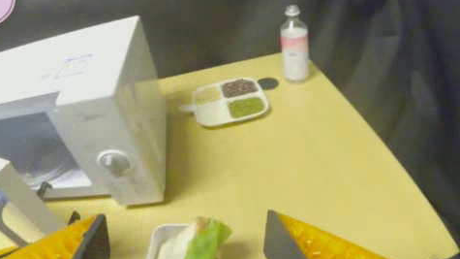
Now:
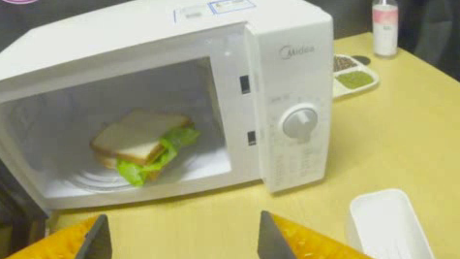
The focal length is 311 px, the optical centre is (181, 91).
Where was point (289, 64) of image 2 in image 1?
[88, 124]
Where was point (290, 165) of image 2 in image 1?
[123, 189]
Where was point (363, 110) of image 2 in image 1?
[235, 140]
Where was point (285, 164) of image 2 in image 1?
[119, 188]
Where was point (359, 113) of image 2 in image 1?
[230, 142]
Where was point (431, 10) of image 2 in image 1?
[377, 23]
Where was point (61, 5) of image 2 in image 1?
[12, 29]
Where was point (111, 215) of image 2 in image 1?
[22, 208]
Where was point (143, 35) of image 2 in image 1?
[10, 92]
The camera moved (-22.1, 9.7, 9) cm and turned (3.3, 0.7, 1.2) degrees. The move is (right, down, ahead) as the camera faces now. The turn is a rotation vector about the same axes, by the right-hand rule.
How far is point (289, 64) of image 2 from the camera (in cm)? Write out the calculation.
In image 1: (88, 124)
Lens distortion: too large to triangulate
Estimated depth ≈ 27.9 cm
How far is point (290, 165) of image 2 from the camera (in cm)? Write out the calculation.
In image 1: (123, 189)
Lens distortion: too large to triangulate
Estimated depth ≈ 34.7 cm
